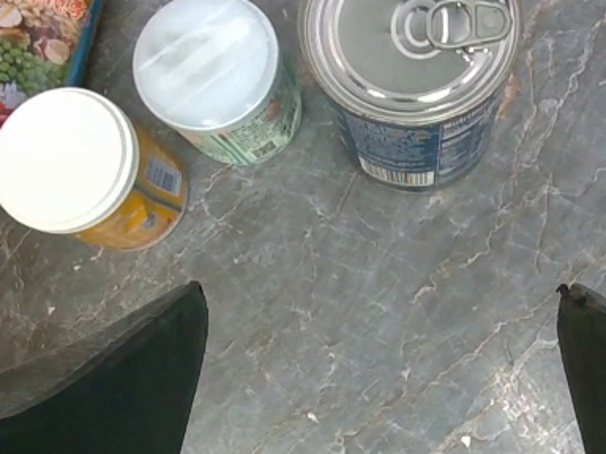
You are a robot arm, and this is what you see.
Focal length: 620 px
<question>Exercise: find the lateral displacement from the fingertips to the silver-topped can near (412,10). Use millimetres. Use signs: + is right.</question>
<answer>12</answer>
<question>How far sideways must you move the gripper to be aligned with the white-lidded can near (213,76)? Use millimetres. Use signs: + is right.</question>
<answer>-75</answer>
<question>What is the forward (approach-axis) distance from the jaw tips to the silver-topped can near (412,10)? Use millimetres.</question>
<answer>134</answer>
